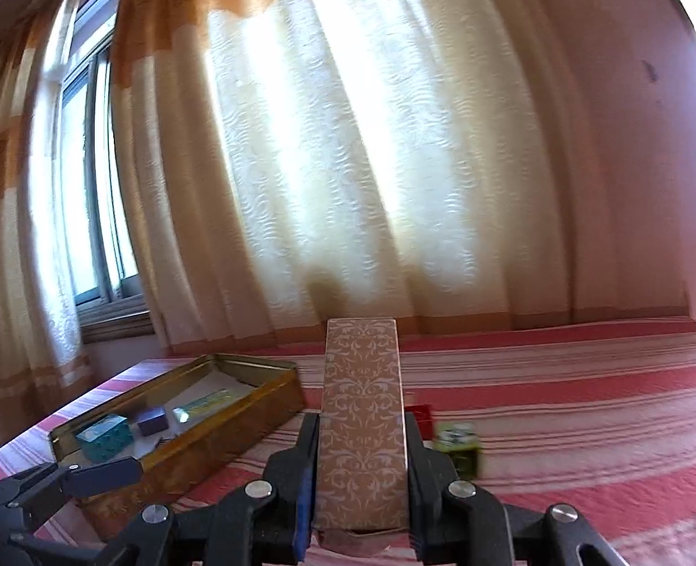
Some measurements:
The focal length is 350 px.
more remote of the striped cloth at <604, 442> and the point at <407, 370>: point at <407, 370>
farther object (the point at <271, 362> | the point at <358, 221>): point at <358, 221>
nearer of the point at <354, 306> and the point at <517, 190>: point at <517, 190>
